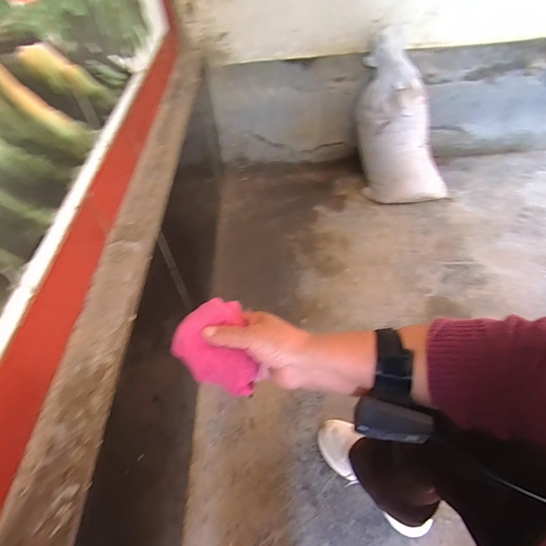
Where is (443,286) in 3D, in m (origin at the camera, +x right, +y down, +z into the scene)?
(0.492, 0.038, 1.000)

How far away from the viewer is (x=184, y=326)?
0.397 m

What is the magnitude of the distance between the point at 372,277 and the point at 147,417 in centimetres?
70.5

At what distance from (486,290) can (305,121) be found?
0.815 m

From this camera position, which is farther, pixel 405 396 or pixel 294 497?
pixel 294 497

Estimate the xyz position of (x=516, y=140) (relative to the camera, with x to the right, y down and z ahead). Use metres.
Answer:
(0.887, -0.482, 1.263)

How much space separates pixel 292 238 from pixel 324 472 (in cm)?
67.3

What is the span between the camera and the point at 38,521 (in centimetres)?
33.5

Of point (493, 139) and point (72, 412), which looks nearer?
point (72, 412)

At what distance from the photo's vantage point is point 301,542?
65.4cm

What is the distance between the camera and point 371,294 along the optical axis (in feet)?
3.268

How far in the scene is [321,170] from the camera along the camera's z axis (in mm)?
1385

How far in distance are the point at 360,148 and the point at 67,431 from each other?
3.952 feet

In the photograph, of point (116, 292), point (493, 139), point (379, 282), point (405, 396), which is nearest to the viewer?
point (405, 396)

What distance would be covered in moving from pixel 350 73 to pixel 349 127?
0.173m

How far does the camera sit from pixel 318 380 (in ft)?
1.151

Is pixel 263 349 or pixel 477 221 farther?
pixel 477 221

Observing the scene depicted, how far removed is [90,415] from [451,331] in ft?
1.313

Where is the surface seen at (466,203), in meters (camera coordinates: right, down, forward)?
(0.671, -0.240, 1.203)

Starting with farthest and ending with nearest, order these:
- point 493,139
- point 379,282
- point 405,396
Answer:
1. point 493,139
2. point 379,282
3. point 405,396

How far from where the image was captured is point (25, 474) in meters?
0.357

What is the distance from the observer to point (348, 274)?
3.410 ft

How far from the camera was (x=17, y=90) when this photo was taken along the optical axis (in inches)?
14.98
